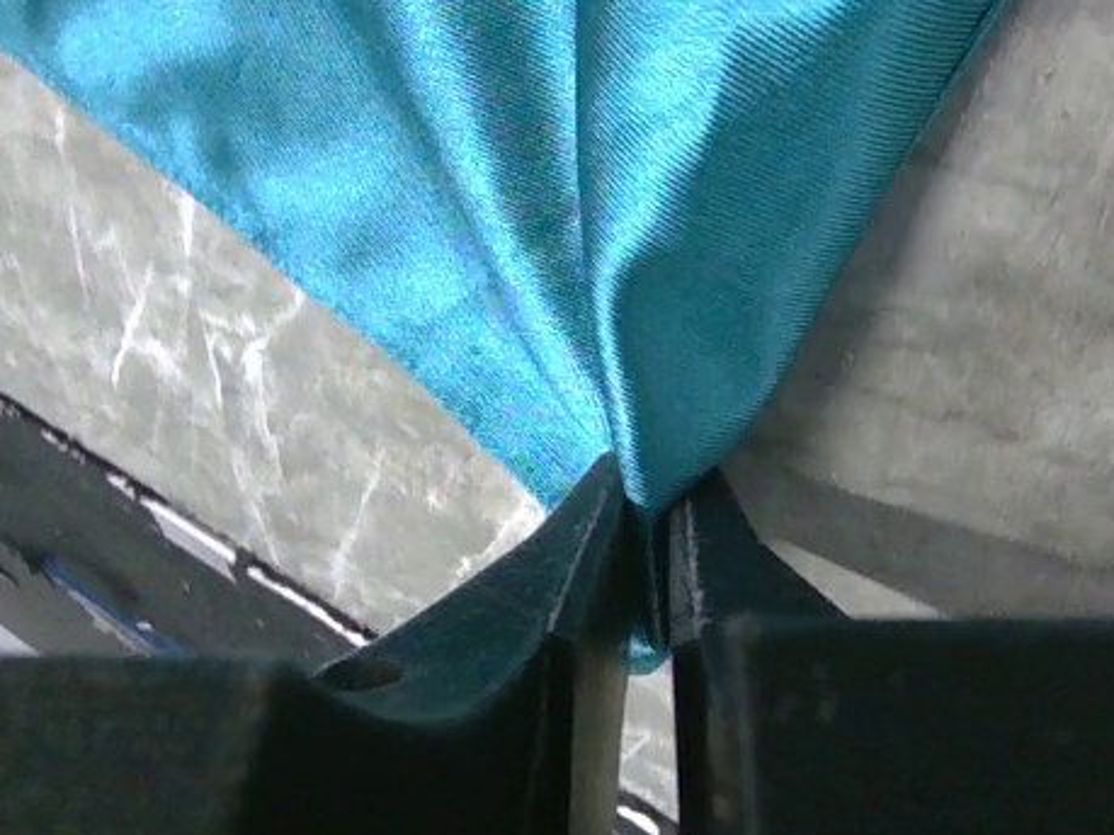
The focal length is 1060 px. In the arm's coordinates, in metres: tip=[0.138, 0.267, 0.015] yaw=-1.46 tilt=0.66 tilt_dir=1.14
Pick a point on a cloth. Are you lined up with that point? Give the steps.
Cloth: at (525, 25)
Where the gripper would land, going straight down: (678, 455)
Offset right in the image ≈ -0.023 m
Offset up in the image ≈ 0.059 m
Image right, in the arm's axes = (cos(yaw), sin(yaw)) = (cos(-1.46), sin(-1.46)) = (0.111, -0.994)
Image up, in the arm's axes = (-sin(yaw), cos(yaw)) = (0.994, 0.111)
Move = offset right × image right + offset up × image up = -0.023 × (0.111, -0.994) + 0.059 × (0.994, 0.111) = (0.056, 0.029) m
Target = tip + move = (0.138, 0.267) + (0.056, 0.029) = (0.194, 0.296) m
Distance to move = √(0.056² + 0.029²) = 0.063 m
Lined up (within 0.02 m)? 0.063 ≥ 0.02, so no
